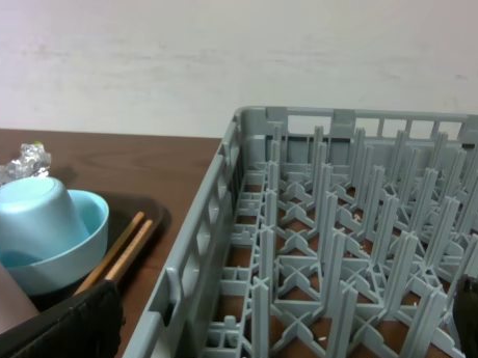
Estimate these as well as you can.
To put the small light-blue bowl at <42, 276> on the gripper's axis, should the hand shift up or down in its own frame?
Down

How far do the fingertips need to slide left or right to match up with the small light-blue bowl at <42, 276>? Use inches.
Left 7.8 inches

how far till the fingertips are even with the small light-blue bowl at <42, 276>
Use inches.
5.8 inches

